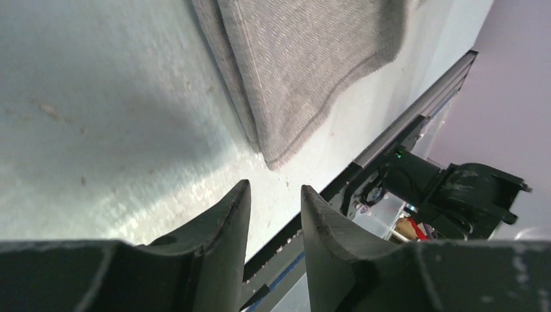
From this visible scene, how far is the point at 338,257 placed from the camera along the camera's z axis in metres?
0.057

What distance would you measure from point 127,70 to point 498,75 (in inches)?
25.16

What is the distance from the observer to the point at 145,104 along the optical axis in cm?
10.6

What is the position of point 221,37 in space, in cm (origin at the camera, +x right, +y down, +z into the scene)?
(-2.3, -5.0, 11.5)

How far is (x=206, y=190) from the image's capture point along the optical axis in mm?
156

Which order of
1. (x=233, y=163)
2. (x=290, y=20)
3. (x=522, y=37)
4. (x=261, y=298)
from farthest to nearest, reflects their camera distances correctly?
(x=522, y=37) → (x=261, y=298) → (x=233, y=163) → (x=290, y=20)

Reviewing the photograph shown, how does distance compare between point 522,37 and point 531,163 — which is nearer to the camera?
point 522,37

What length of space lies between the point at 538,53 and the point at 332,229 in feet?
1.947

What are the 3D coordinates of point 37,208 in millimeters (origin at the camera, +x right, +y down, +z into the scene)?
(-83, 18, 96)

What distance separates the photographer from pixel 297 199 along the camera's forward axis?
0.839 feet

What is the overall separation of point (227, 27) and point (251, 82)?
3.1 cm

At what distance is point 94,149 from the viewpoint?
0.100 meters

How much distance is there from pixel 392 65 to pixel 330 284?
9.66 inches

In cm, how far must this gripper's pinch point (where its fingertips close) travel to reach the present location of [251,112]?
4.4

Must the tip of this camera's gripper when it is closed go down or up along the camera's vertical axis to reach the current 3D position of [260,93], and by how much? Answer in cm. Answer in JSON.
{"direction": "up", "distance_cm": 5.2}

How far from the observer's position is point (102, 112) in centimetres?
9.6

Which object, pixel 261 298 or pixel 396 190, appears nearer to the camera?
pixel 261 298

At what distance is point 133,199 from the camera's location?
0.124 m

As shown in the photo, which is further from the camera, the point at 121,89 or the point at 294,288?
the point at 294,288

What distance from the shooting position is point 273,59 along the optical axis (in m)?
0.143

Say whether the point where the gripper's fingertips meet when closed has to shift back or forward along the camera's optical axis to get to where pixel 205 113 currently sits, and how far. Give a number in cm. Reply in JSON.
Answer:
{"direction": "back", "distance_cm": 2.1}

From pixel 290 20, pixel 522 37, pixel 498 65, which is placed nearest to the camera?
pixel 290 20

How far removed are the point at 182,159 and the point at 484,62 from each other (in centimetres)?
61.1

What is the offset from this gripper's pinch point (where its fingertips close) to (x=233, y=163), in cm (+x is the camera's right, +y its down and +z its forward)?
(-2.4, -1.4, 1.3)

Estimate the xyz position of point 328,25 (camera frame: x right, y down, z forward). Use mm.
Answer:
(30, -77, 162)

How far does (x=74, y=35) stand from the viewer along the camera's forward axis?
0.262 feet

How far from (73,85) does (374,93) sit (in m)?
0.240
